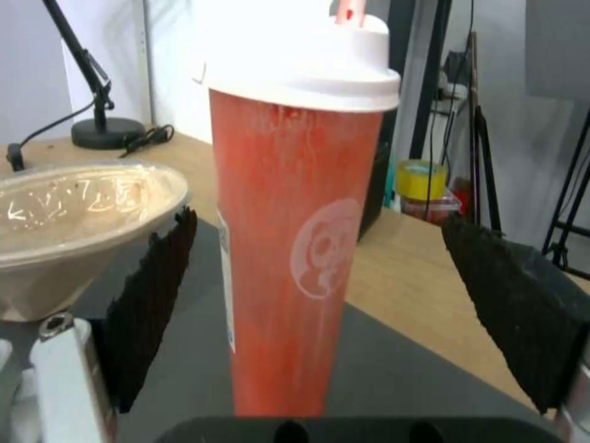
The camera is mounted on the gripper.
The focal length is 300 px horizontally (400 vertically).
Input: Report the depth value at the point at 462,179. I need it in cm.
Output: 230.6 cm
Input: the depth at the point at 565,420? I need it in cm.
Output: 7.6 cm
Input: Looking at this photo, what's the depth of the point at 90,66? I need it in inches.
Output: 25.5 in
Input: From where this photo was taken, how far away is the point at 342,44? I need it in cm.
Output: 10.6 cm
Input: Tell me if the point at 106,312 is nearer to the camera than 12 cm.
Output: yes
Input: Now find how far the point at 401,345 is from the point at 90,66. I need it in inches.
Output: 29.2 in
